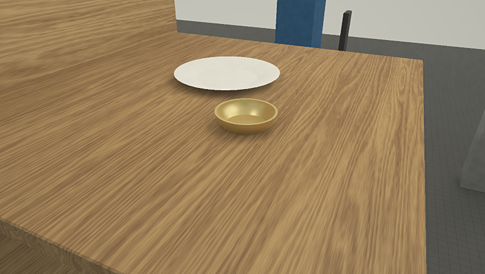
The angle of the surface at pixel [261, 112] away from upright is 37°.
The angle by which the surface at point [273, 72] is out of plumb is 74°.
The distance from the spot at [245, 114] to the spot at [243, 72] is 232 millimeters.
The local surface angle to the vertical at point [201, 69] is 73°.
